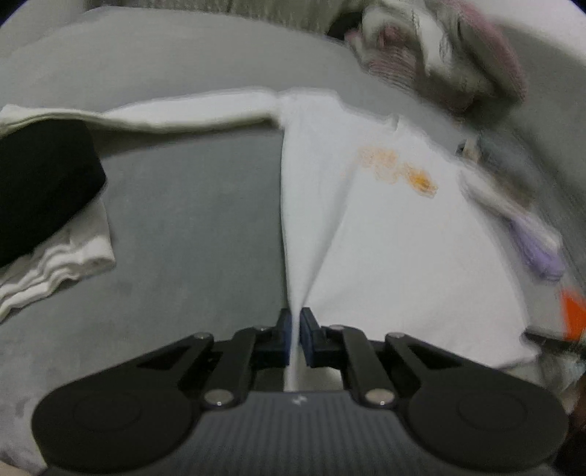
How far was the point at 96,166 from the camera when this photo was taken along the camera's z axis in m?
0.142

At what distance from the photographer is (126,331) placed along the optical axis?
0.137m

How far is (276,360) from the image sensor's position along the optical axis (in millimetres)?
93

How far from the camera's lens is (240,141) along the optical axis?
281mm

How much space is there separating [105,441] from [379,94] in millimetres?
816

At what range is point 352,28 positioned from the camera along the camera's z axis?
1.340 meters

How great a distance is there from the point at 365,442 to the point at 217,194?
21.8 centimetres

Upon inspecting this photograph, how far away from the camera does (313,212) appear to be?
9.50 inches

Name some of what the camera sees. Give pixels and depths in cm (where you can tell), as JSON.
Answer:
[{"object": "white long-sleeved shirt", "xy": [396, 234], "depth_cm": 26.8}, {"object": "folded black garment", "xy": [40, 183]}]

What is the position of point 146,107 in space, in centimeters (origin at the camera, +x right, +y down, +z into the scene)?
(-19.1, -18.5, 26.8)

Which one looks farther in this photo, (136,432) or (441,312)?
(441,312)

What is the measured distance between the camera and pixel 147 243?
0.175m

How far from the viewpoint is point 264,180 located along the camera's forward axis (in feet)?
0.837

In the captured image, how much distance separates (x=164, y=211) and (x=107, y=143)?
125mm

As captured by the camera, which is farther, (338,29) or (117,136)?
(338,29)

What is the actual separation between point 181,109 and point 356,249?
0.270m

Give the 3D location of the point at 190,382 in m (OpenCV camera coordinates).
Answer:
(-0.032, 0.038, 0.071)
